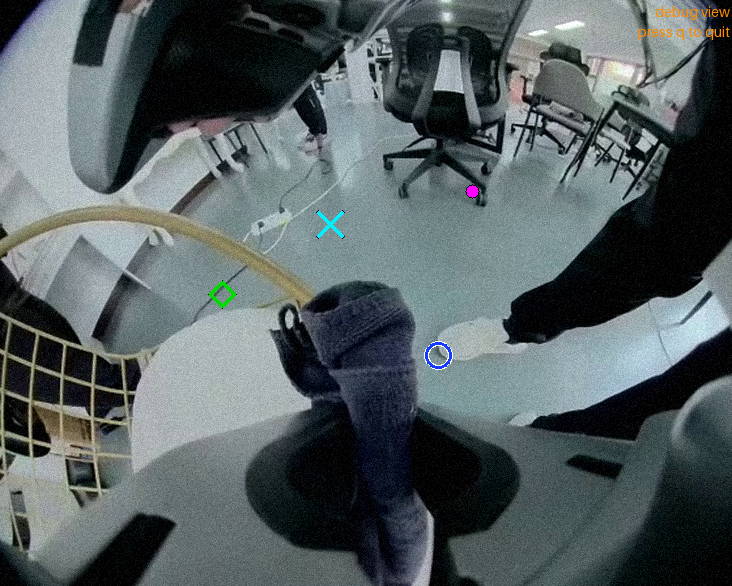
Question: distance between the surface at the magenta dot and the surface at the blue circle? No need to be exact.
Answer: The distance is about 903 mm.

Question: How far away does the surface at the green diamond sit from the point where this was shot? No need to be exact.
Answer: 798 mm.

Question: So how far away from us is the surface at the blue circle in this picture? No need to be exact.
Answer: Around 552 mm.

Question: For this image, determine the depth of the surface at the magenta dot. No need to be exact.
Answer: 925 mm.

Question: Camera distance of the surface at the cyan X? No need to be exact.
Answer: It's roughly 922 mm from the lens.

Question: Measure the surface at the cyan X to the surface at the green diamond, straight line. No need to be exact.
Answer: 598 mm

